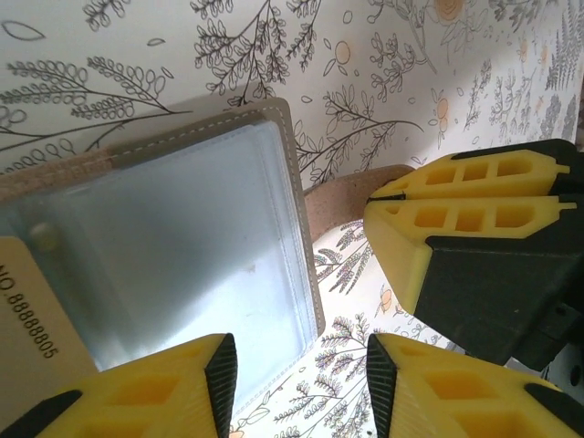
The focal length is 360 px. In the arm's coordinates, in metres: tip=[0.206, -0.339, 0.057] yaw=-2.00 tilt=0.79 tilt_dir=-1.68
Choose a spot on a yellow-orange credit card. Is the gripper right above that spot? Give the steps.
Yellow-orange credit card: at (27, 352)
Going straight down, the gripper lands at: (230, 307)
Offset right in the image: about -0.054 m
Offset up in the image: about 0.009 m, ignoring height (the point only appears below the landing spot because of the viewpoint)
Image right, in the arm's axes = (cos(yaw), sin(yaw)) = (cos(-2.00), sin(-2.00)) = (-0.416, -0.909)
Image up, in the arm's axes = (-sin(yaw), cos(yaw)) = (0.909, -0.416)
Move = offset right * image right + offset up * image up = -0.054 * (-0.416, -0.909) + 0.009 * (0.909, -0.416) = (0.031, 0.045) m
Target = tip + move = (0.206, -0.339) + (0.031, 0.045) = (0.237, -0.294) m
Distance to move = sqrt(0.031^2 + 0.045^2) = 0.055 m
Lined up (within 0.02 m)? 0.055 >= 0.02, so no
